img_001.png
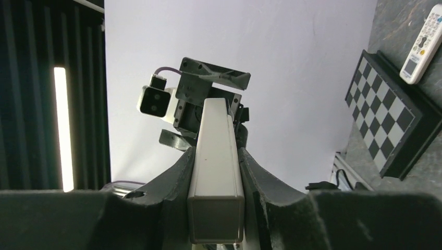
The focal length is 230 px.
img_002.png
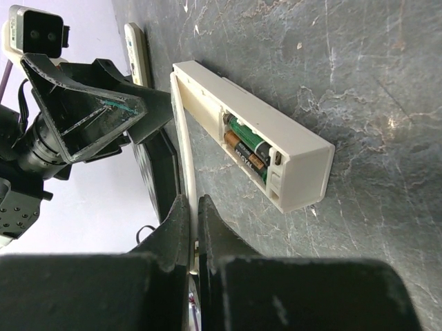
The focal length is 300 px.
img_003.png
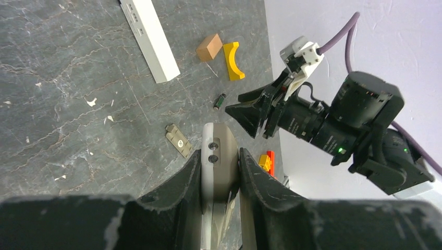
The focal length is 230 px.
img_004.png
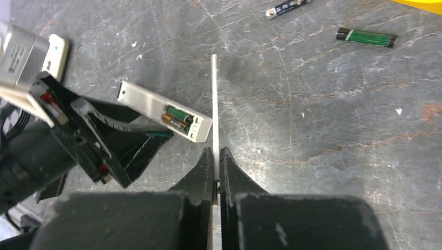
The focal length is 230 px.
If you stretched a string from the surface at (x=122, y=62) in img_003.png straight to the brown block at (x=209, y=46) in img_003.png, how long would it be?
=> The real-world distance between the surface at (x=122, y=62) in img_003.png and the brown block at (x=209, y=46) in img_003.png is approximately 160 mm.
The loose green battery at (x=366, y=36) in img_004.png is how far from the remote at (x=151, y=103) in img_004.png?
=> distance from the remote at (x=151, y=103) in img_004.png to the loose green battery at (x=366, y=36) in img_004.png is roughly 236 mm
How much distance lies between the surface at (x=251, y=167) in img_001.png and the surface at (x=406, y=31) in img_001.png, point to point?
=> As the crow flies, the surface at (x=251, y=167) in img_001.png to the surface at (x=406, y=31) in img_001.png is 592 mm.
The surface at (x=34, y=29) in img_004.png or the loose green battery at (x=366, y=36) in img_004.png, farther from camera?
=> Between the surface at (x=34, y=29) in img_004.png and the loose green battery at (x=366, y=36) in img_004.png, the greater distance from the camera belongs to the surface at (x=34, y=29) in img_004.png.
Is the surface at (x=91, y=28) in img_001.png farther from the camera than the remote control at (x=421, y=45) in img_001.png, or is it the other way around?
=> As for the surface at (x=91, y=28) in img_001.png and the remote control at (x=421, y=45) in img_001.png, the farther away is the surface at (x=91, y=28) in img_001.png.
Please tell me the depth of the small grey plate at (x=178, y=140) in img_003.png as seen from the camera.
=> As far as I can tell, the small grey plate at (x=178, y=140) in img_003.png is 336 mm from the camera.
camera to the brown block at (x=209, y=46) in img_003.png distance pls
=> The brown block at (x=209, y=46) in img_003.png lies at roughly 377 mm from the camera.
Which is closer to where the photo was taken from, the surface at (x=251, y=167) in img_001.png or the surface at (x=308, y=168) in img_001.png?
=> Of the surface at (x=251, y=167) in img_001.png and the surface at (x=308, y=168) in img_001.png, the camera is closer to the surface at (x=251, y=167) in img_001.png.
